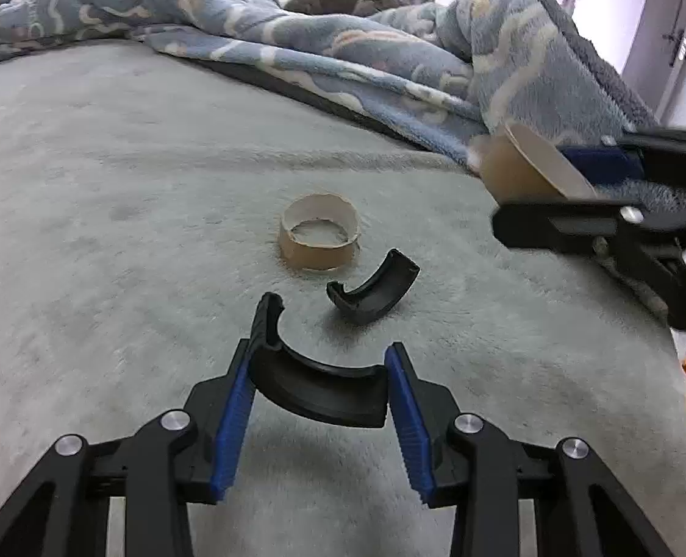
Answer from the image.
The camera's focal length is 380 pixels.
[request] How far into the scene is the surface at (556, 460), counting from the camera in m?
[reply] 0.068
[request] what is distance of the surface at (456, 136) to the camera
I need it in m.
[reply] 0.342
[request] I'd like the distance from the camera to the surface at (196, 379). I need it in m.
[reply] 0.150
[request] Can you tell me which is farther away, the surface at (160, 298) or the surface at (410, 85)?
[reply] surface at (410, 85)
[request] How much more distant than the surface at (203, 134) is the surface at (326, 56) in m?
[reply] 0.098
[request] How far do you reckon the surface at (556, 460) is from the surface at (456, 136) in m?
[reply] 0.334
